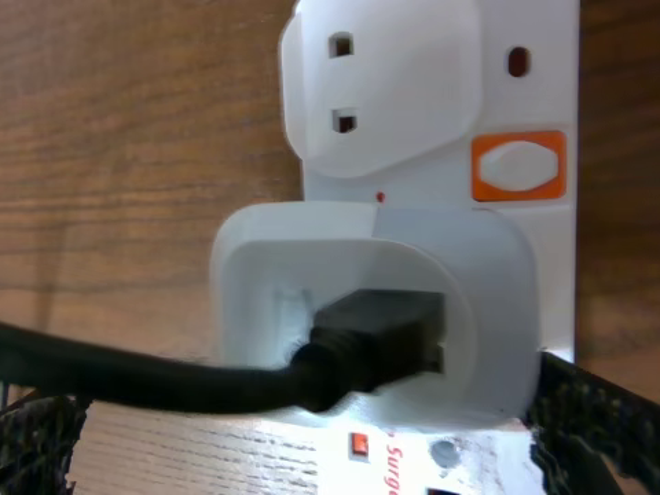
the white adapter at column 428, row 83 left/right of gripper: Right.
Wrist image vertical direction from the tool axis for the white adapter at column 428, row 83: Up.
